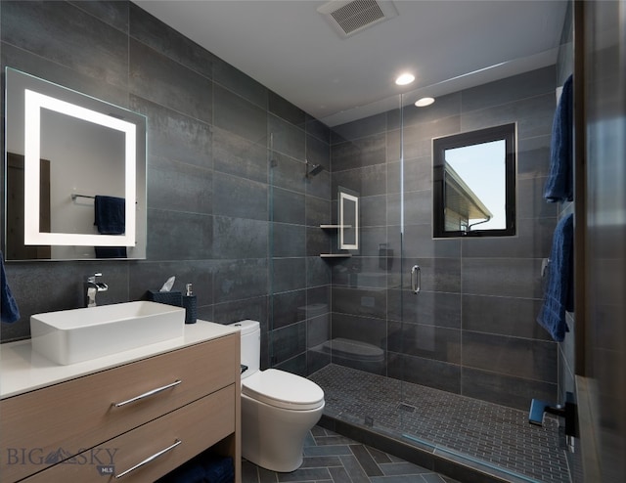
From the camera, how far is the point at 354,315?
286 centimetres

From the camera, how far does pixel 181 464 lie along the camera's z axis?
1343mm

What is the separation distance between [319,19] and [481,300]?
2.34m

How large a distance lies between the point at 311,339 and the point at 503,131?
239cm

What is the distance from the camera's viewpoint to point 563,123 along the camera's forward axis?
1265mm

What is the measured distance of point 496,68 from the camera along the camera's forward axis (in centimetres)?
229

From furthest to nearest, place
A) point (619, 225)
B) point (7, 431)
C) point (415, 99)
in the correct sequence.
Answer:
point (415, 99), point (7, 431), point (619, 225)

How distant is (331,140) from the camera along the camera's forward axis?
9.75 ft

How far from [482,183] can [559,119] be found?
4.12ft

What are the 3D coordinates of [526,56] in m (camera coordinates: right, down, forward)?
(1.52, -1.32, 2.16)

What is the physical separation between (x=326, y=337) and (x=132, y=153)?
2.19m

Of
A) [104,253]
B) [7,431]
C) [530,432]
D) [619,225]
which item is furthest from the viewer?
[530,432]

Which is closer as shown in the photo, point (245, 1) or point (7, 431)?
point (7, 431)

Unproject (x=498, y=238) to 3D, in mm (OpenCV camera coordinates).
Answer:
(1462, -27, 2396)

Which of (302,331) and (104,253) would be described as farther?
(302,331)

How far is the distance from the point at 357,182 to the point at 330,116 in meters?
0.72

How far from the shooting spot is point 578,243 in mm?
610

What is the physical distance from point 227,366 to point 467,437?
165 centimetres

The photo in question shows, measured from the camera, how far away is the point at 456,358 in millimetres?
2568

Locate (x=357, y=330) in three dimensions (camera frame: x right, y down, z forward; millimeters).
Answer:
(415, 835, 2834)

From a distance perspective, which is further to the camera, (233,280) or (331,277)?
(331,277)

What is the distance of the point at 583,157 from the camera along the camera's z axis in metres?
0.59

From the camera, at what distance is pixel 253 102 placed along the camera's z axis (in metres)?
2.46
